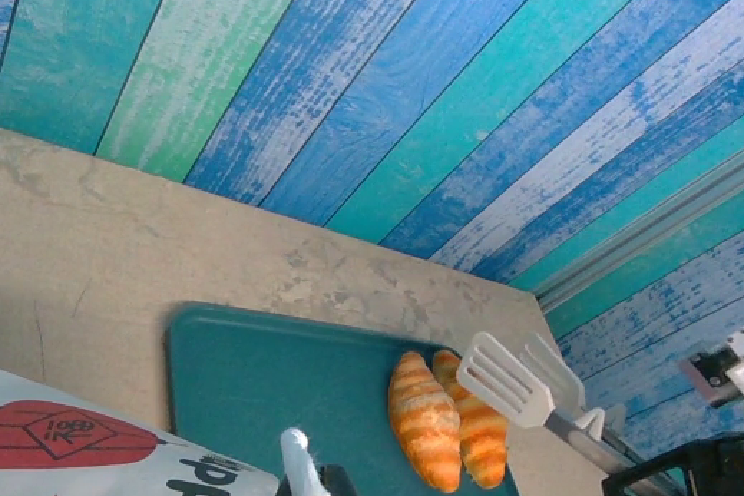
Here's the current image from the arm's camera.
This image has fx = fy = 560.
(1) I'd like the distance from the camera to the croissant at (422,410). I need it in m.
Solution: 0.53 metres, roughly.
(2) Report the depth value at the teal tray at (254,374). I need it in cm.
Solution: I'd estimate 49 centimetres.
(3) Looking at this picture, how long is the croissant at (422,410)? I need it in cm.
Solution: I'd guess 13 centimetres.
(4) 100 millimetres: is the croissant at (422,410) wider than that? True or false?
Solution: False.
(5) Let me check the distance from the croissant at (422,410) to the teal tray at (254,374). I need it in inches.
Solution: Around 6 inches, point to point.
